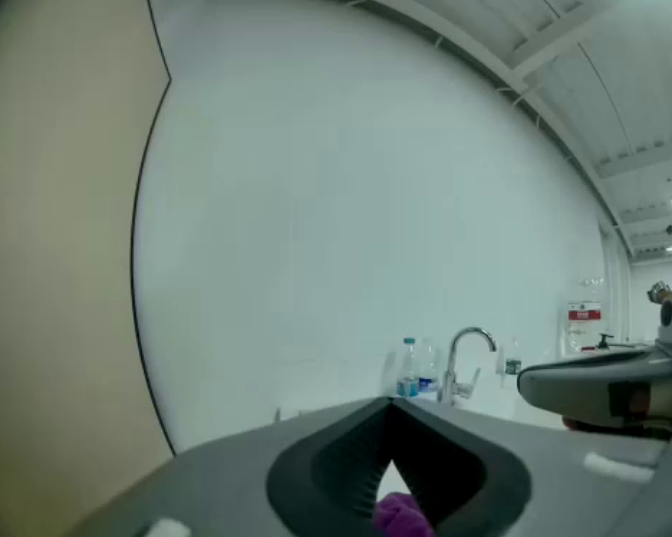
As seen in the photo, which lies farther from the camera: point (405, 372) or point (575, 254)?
Point (575, 254).
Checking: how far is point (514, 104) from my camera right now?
1.164 m.
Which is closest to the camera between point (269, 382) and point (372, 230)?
Point (269, 382).
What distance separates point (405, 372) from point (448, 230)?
0.535 m.
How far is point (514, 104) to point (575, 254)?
1.343 m.
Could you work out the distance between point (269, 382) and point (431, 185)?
0.842 m.
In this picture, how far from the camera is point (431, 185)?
0.750 m.
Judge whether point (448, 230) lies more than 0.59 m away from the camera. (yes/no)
Yes.
